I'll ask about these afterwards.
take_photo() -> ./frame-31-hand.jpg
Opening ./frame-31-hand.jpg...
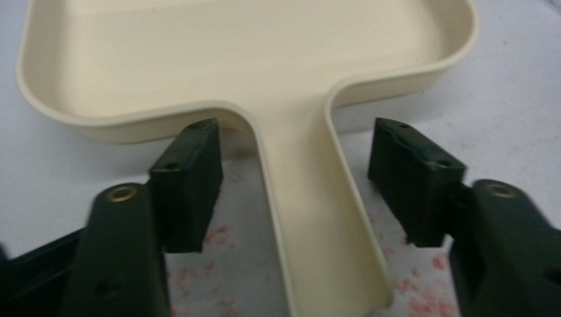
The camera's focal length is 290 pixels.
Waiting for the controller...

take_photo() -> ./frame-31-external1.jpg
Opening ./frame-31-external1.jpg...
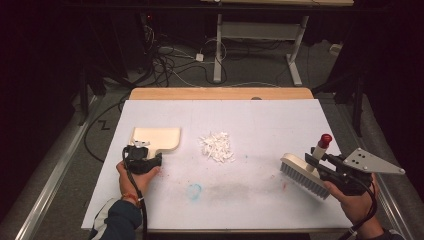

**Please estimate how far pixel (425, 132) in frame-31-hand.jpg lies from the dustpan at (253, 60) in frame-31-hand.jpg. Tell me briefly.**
Approximately 79 millimeters.

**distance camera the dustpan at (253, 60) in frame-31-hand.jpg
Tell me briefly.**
127 millimeters.

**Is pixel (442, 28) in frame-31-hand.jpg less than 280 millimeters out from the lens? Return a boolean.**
true

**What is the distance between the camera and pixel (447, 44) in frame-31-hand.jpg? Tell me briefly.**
Depth: 129 millimeters.

